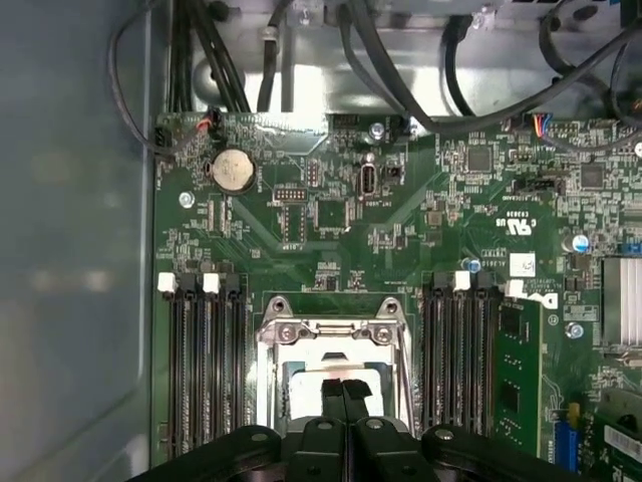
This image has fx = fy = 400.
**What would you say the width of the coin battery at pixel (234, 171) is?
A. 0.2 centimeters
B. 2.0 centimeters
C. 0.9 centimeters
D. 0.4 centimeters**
B

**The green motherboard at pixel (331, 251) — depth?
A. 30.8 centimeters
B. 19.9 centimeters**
B

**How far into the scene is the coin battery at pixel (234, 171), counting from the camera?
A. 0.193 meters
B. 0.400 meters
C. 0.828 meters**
A

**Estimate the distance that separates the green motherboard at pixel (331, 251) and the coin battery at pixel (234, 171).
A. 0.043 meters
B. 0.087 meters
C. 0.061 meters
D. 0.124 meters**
C

